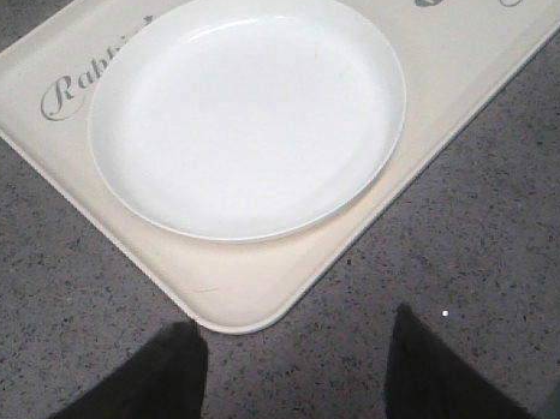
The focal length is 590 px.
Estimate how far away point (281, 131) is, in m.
0.35
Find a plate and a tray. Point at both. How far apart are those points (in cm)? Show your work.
Plate: pixel (249, 112), depth: about 35.9 cm
Tray: pixel (462, 28), depth: about 37.7 cm
Offset across the image: about 14.5 cm
Depth offset = 37.7 - 35.9 = 1.8 cm
Total distance = sqrt(offset across the image^2 + depth offset^2) = sqrt(14.5^2 + 1.8^2) = 14.6 cm
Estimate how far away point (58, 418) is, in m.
0.08
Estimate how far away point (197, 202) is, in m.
0.33
